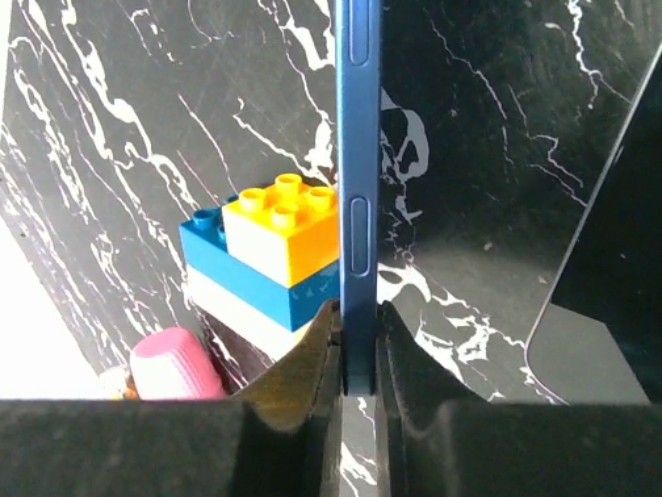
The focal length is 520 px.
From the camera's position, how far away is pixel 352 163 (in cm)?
10.7

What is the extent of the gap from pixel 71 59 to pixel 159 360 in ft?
0.563

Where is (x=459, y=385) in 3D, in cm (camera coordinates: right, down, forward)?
(2.2, 2.4, 8.7)

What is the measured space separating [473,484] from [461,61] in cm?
11.4

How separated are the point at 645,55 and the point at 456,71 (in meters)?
0.045

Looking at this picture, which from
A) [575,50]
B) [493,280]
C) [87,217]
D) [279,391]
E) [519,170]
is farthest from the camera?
[87,217]

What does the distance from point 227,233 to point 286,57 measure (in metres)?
0.063

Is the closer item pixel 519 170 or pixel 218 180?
pixel 519 170

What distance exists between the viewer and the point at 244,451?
0.138 ft

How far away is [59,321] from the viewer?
61.3 cm

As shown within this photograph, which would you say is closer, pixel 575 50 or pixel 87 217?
pixel 575 50

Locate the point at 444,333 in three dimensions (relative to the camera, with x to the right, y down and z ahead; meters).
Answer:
(0.038, 0.029, 0.171)

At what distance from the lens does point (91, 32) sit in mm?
261

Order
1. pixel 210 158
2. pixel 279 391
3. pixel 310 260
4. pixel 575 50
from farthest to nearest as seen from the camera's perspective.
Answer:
pixel 210 158
pixel 310 260
pixel 575 50
pixel 279 391

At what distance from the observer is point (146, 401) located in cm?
3.6

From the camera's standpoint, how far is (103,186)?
332 mm

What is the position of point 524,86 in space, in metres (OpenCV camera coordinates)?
(0.046, -0.038, 0.119)

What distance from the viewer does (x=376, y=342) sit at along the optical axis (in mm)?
124

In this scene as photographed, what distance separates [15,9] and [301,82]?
0.802 feet

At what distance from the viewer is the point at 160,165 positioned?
0.873ft

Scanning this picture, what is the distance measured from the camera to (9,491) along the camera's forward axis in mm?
32

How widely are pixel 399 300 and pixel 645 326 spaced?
0.262 feet

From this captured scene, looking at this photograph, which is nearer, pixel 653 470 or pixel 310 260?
pixel 653 470
